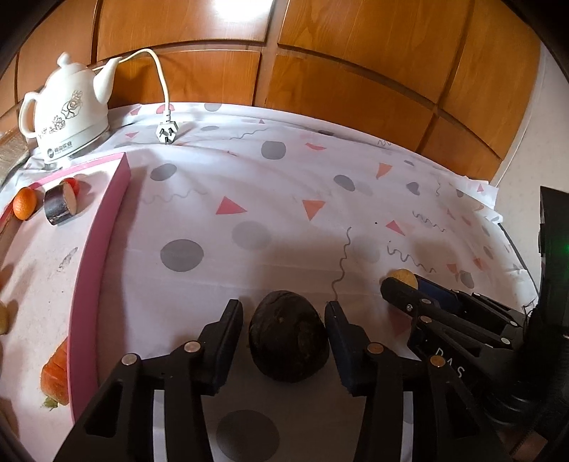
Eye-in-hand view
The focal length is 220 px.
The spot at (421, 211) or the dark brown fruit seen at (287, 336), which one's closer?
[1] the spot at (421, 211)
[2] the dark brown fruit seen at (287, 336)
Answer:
[2]
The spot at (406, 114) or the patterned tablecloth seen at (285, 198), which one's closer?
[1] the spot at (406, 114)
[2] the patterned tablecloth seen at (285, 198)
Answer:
[2]
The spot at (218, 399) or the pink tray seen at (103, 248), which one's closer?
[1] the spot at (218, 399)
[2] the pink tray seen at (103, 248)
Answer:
[1]
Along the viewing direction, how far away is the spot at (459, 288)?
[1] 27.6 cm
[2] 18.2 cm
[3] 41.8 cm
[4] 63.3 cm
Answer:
[2]
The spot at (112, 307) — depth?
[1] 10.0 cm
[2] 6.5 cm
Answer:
[1]
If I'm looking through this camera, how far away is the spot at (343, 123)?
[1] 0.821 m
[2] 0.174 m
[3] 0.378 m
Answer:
[3]
